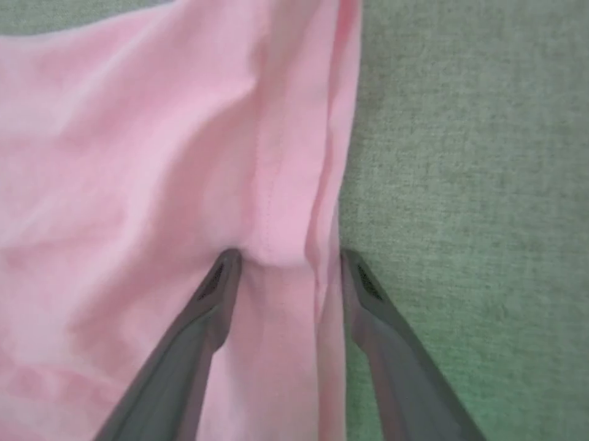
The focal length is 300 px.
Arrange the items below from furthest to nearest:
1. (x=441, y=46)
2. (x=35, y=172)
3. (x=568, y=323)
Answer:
(x=35, y=172), (x=441, y=46), (x=568, y=323)

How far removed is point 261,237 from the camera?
0.11 m

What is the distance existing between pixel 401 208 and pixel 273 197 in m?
0.04

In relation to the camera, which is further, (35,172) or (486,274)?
(35,172)

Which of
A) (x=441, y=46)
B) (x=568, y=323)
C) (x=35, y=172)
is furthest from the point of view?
(x=35, y=172)

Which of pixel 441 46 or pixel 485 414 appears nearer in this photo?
pixel 485 414

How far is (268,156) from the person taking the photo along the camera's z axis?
112 mm

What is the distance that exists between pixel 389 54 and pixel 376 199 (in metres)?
0.05

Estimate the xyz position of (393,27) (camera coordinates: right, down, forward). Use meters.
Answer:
(0.034, -0.066, 0.108)

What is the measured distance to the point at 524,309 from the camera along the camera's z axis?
0.274 ft

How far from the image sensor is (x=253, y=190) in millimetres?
112

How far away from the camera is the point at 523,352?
0.08 metres

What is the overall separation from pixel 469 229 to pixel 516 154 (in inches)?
1.08

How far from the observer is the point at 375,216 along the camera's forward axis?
3.76 inches

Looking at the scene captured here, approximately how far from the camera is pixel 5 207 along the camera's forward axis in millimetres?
133

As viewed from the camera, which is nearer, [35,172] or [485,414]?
[485,414]

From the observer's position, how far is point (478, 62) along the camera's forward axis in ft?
0.33

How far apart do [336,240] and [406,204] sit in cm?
2.5

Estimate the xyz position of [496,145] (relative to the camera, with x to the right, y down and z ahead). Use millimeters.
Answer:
(62, -23, 94)

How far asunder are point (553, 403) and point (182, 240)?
12.5cm

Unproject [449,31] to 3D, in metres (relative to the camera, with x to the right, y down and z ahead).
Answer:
(0.052, -0.063, 0.105)

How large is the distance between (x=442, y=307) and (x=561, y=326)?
32mm

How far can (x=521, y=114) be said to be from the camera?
0.10m
